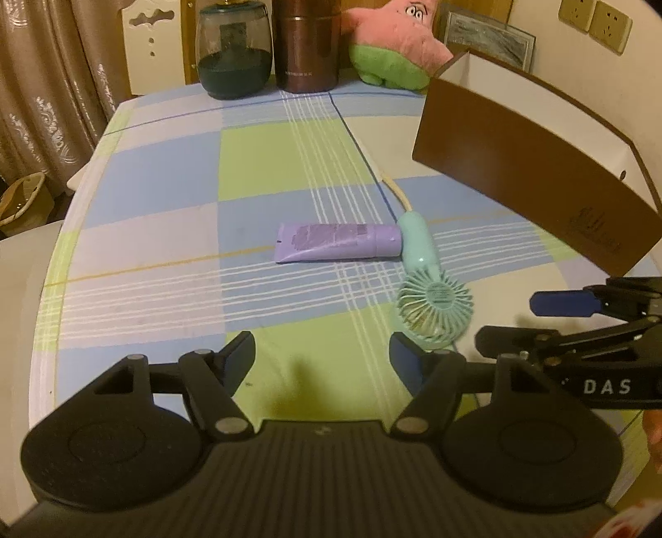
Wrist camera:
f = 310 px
(1) What's the distance from my viewpoint to pixel (480, 334)? (Unit: inches) Roughly is fine.
Solution: 6
(2) how far pixel (480, 334) from pixel (424, 80)
(Unit: inches) Roughly is fine.
Solution: 18
(3) From where the camera stands, is pixel (252, 312) or pixel (424, 80) closer?
Solution: pixel (252, 312)
(4) So which is further, pixel (281, 292) or pixel (377, 210)?
Solution: pixel (377, 210)
(5) Which one is deeper in the image, pixel (129, 342) or pixel (526, 190)?
Solution: pixel (526, 190)
(6) how far away is pixel (526, 190) from pixel (281, 292)
(Unit: inches) Roughly is fine.
Solution: 11
(7) Distance between pixel (129, 342) and pixel (377, 210) please
(Unit: inches) Roughly is fine.
Solution: 11
